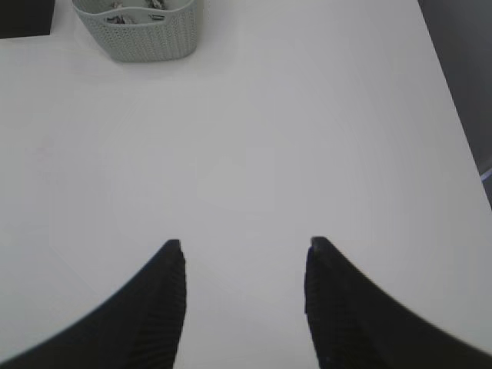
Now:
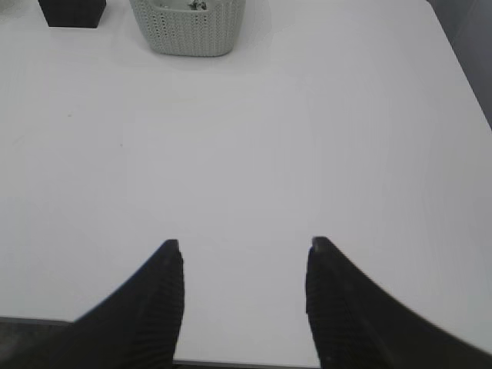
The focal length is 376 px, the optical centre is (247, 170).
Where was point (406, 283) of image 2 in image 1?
hidden
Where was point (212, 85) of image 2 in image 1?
[179, 96]
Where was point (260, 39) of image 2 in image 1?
[224, 31]
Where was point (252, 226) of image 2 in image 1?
[232, 251]
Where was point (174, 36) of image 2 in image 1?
[132, 47]
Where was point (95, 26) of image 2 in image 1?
[48, 33]
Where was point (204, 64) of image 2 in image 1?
[168, 70]
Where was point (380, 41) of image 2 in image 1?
[349, 19]
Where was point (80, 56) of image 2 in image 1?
[38, 75]
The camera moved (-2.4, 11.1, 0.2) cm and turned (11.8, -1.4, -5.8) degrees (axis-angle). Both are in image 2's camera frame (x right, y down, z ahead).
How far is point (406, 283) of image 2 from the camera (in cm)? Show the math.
In image 1: hidden, so can't triangulate
Depth: about 34.9 cm
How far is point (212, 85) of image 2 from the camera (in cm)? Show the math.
In image 1: (179, 96)
Lens distortion: small
Without the rotation = (179, 96) rotated by (-11.8, 1.4, 5.8) degrees = (194, 169)
Shift in y = 169 - 85 = 84 px
Pixels from centre = 169 - 170 = -1 px
Depth = (focal length * move down - pixels from centre * move ahead) / shift = (376 * 11.1 - (-1) * 0.2) / 84 = (4173.6 - (-0.2)) / 84 = 4173.8 / 84 = 49.7 cm
